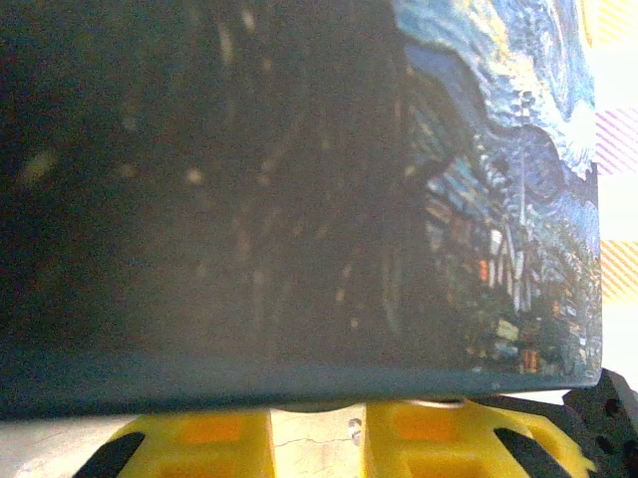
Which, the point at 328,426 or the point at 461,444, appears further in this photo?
the point at 328,426

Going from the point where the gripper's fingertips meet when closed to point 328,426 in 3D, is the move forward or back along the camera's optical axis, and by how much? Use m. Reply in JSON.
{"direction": "forward", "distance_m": 0.068}

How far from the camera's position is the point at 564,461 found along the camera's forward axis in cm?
12.0

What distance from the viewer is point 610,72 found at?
1.720 feet

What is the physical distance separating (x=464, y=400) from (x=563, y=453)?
0.081m

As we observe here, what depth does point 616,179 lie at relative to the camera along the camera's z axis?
0.522 metres

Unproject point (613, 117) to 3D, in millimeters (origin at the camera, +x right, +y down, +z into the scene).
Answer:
(405, -167, 522)

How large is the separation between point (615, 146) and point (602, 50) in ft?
0.442

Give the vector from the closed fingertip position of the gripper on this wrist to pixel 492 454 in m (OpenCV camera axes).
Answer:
(0.025, -0.004, -0.037)

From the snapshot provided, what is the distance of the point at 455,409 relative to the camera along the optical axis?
0.069 meters

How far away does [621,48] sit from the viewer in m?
0.516

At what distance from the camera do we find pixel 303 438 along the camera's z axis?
0.151 m

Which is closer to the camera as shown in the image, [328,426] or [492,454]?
[492,454]

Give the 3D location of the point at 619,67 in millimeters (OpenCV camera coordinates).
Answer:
(409, -231, 517)

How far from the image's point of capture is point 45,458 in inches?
3.58

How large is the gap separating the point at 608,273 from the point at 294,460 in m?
0.563

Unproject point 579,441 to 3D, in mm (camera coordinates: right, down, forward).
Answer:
(88, 66, 128)

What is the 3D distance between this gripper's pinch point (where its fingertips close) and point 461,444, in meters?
0.041

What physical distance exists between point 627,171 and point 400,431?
615 mm

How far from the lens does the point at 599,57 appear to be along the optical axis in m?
0.532

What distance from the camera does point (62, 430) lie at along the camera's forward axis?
0.093m

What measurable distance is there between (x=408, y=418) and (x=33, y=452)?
8.5 cm
